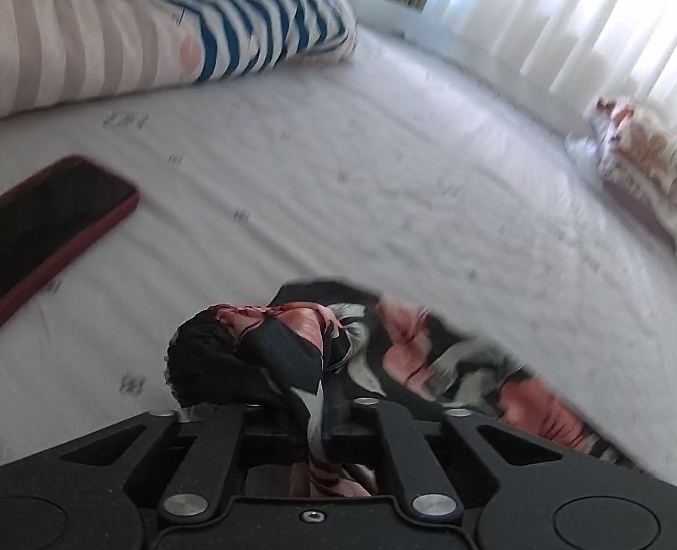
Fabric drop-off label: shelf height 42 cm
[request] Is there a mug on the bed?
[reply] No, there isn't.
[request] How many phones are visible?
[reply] There is one phone.
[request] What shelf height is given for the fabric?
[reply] 42 cm
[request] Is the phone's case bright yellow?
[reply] No, it's dark red.
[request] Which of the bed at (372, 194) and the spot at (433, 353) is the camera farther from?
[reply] the bed
